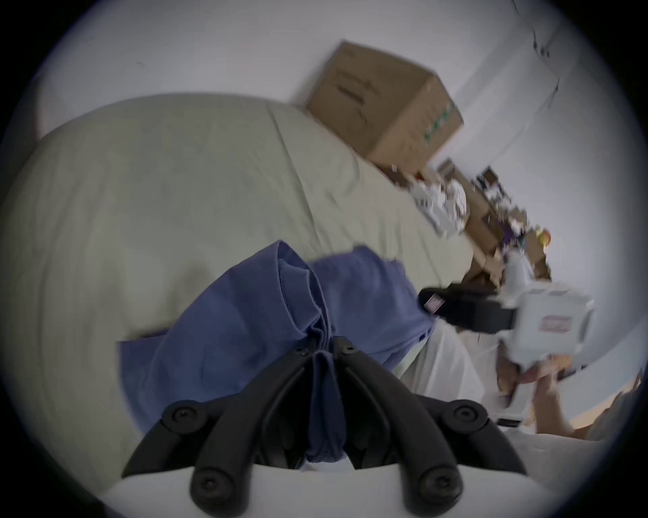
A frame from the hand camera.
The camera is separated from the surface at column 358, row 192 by 51 centimeters.
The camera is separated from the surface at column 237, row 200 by 29 centimeters.
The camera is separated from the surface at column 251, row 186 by 33 centimeters.
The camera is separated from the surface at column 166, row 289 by 17 centimeters.
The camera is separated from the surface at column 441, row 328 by 34 centimeters.
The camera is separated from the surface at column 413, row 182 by 94 centimeters.
